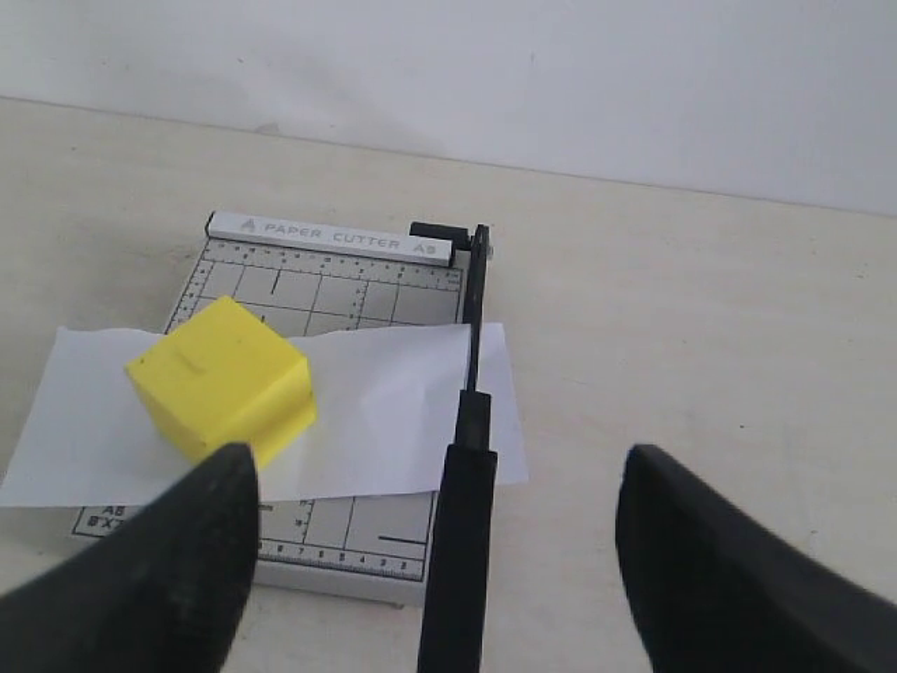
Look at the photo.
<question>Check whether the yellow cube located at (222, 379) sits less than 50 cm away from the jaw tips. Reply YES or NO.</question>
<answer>YES</answer>
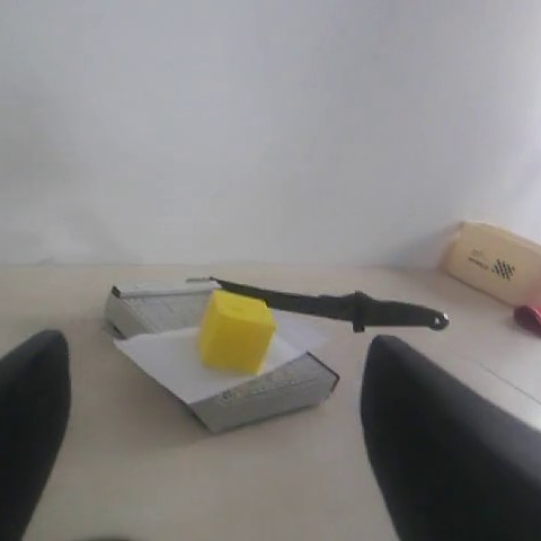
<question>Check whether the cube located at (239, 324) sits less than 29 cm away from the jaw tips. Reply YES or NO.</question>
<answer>NO</answer>
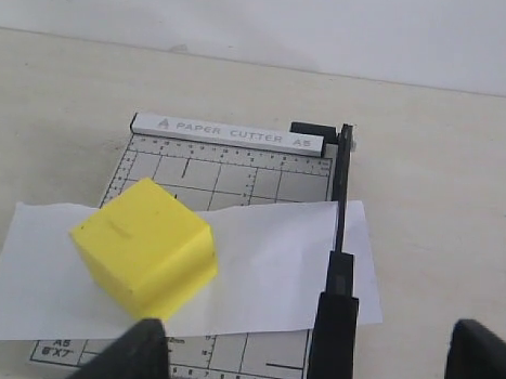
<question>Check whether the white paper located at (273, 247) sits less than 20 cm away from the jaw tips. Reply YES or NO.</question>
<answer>NO</answer>
